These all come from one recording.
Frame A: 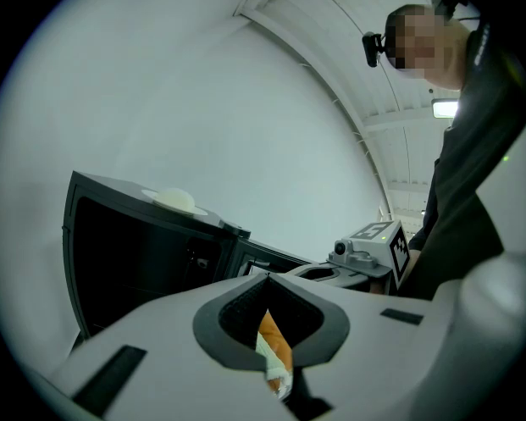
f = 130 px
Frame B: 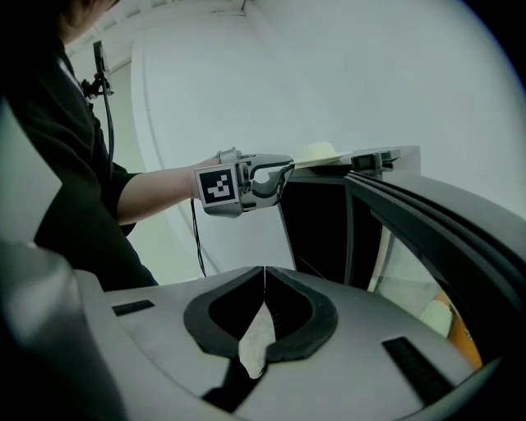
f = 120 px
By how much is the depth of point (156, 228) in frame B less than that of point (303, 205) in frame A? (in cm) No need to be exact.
36 cm.
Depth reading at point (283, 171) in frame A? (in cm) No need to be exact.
91 cm.
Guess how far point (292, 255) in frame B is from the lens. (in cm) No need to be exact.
54 cm.
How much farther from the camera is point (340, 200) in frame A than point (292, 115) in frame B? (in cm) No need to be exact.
62 cm.
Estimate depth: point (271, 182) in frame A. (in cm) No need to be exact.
87 cm.
